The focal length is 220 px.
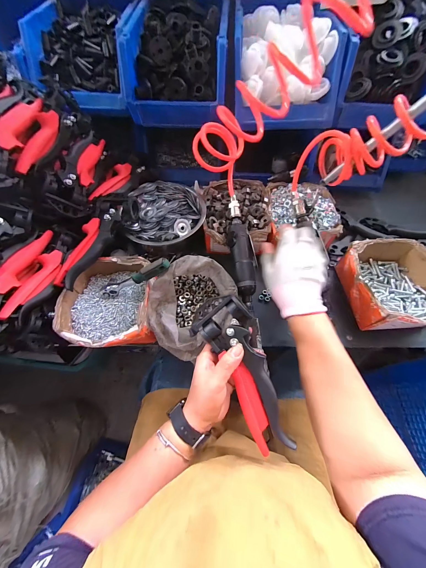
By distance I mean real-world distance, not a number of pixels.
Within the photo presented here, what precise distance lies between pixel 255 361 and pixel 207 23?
2.187ft

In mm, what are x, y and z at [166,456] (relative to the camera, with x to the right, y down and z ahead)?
(-60, 223, 284)

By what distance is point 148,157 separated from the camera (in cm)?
55.1

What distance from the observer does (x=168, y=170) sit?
1.789 ft

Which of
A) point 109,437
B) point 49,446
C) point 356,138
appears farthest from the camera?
point 109,437

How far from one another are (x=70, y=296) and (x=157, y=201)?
0.25m

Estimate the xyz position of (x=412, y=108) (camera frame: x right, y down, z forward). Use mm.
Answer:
(274, -241, 301)

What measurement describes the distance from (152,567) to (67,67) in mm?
802

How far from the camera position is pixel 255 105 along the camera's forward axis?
0.35 m

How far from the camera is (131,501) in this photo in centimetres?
26.1

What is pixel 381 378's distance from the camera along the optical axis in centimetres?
63.7

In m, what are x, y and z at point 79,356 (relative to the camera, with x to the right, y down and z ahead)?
(-0.418, 0.226, 0.686)

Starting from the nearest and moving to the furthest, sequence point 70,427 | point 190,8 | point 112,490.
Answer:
point 112,490 < point 190,8 < point 70,427

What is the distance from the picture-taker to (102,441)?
0.76 meters

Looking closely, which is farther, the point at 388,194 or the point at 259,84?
the point at 388,194

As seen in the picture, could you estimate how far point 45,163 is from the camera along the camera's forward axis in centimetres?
38.9

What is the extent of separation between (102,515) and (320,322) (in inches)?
14.13

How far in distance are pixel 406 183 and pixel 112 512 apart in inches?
37.47

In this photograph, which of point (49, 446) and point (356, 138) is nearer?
point (356, 138)

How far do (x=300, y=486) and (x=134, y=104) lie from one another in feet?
2.22

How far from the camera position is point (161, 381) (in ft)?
1.58

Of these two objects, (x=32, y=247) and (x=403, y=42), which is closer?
(x=32, y=247)

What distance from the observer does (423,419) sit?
20.72 inches
